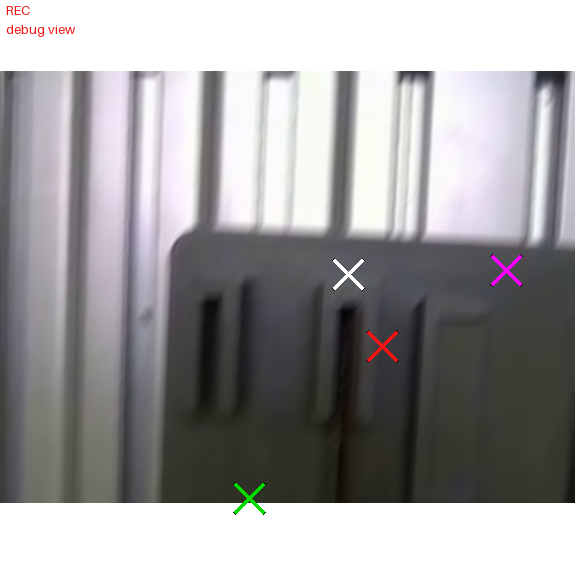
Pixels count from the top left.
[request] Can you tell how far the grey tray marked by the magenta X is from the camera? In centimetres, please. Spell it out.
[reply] Twenty centimetres.
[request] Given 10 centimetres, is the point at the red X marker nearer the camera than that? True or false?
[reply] False.
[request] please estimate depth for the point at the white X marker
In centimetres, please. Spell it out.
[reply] Twenty centimetres.
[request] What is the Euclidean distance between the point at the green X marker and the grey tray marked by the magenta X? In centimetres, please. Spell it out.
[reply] Ten centimetres.
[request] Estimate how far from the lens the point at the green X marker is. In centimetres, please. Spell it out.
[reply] Twenty centimetres.
